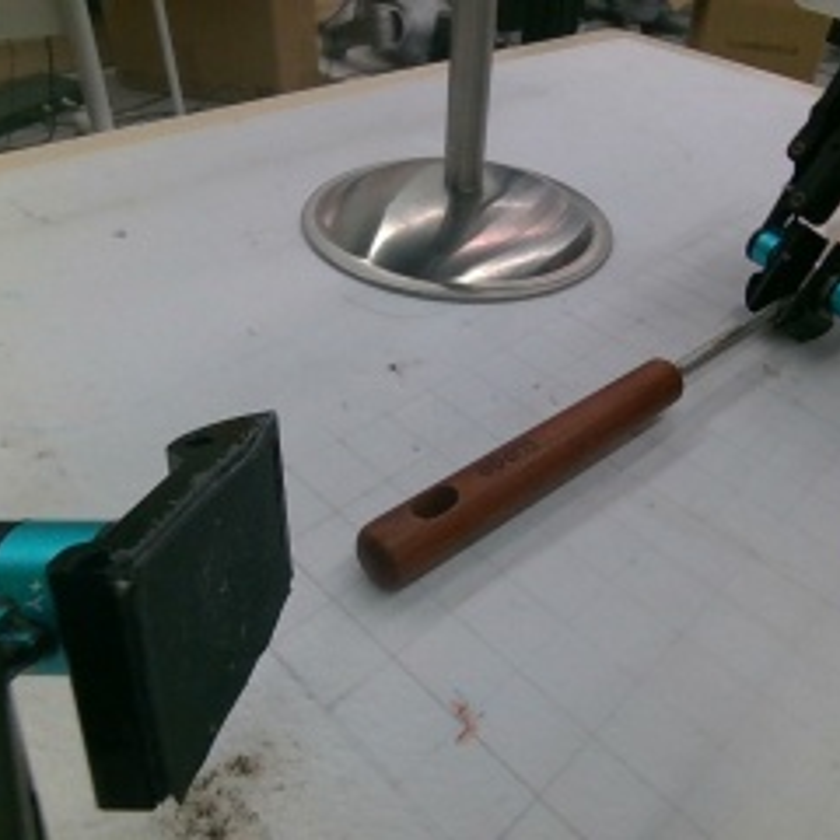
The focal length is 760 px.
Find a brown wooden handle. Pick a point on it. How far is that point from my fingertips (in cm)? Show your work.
Where the fingertips would meet: pixel (565, 470), depth ≈ 11.4 cm
Brown wooden handle: pixel (519, 470), depth ≈ 22.4 cm
Ahead = object depth − fingertip depth = 22.4 − 11.4 = 11.0 cm
Right of the fingertips ≈ -0.4 cm
Down from the fingertips ≈ 0.7 cm
Distance = √(ahead² + right² + down²) = √(11.0² + (-0.4)² + 0.7²) = 11.0 cm
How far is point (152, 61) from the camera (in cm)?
205.4
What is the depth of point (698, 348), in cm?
31.0
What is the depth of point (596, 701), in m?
0.18
